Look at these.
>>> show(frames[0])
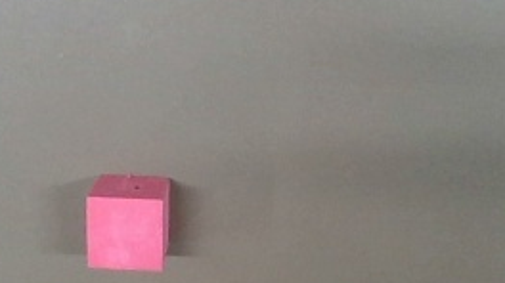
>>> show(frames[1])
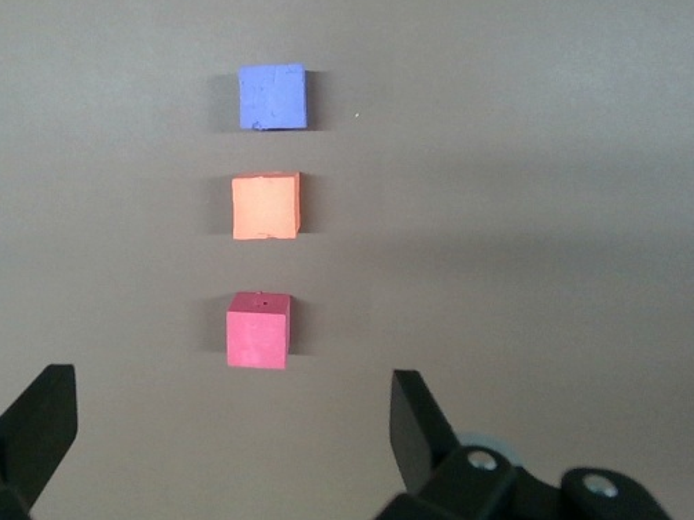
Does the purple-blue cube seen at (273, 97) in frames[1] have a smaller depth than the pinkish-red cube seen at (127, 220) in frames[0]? yes
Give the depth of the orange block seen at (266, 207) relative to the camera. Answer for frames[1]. approximately 51.9 cm
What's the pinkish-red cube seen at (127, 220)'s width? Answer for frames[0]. approximately 6.6 cm
